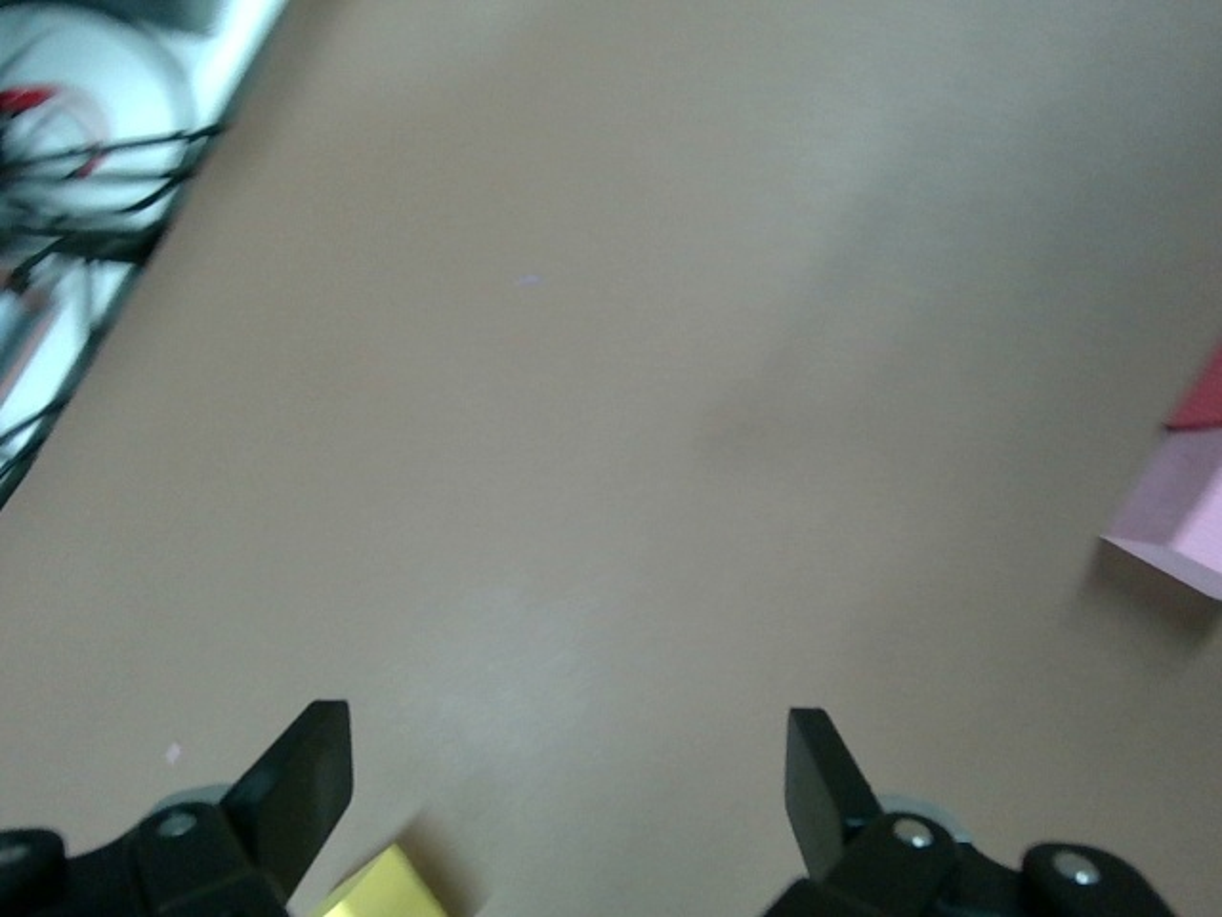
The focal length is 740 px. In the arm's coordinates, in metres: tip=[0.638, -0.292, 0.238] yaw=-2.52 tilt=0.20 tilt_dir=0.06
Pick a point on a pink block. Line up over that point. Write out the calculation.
Pink block: at (1169, 524)
Going straight down, the gripper lands at: (672, 588)
Offset right in the image: about 0.226 m
Offset up in the image: about 0.035 m
Image right, in the arm's axes = (cos(yaw), sin(yaw)) = (cos(-2.52), sin(-2.52)) = (-0.813, -0.582)
Image up, in the arm's axes = (-sin(yaw), cos(yaw)) = (0.582, -0.813)
Move = offset right * image right + offset up * image up = 0.226 * (-0.813, -0.582) + 0.035 * (0.582, -0.813) = (-0.163, -0.160) m
New position = tip + move = (0.638, -0.292) + (-0.163, -0.160) = (0.475, -0.452) m
Distance to move = sqrt((-0.163)^2 + (-0.160)^2) = 0.228 m
Already lined up (within 0.02 m)? 0.228 >= 0.02, so no
